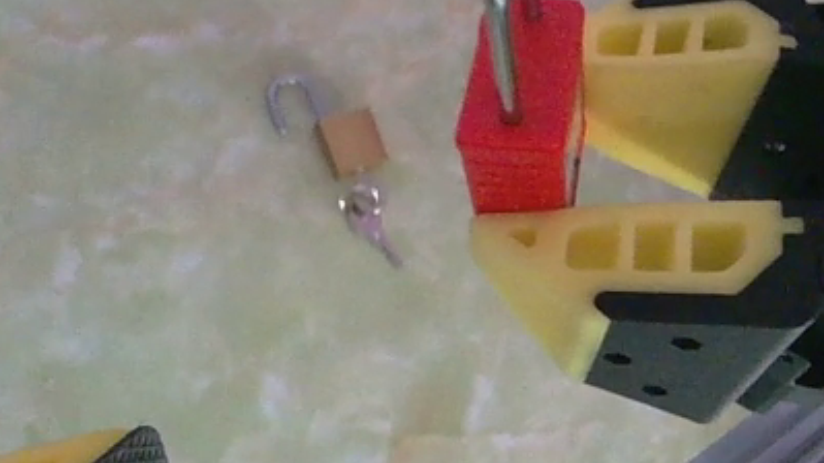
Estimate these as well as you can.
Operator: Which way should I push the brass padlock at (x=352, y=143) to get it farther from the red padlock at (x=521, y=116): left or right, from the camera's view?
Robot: left
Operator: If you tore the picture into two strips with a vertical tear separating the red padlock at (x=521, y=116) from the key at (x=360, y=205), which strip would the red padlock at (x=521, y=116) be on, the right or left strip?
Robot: right
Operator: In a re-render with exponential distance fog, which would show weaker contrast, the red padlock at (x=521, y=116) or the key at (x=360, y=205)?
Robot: the key
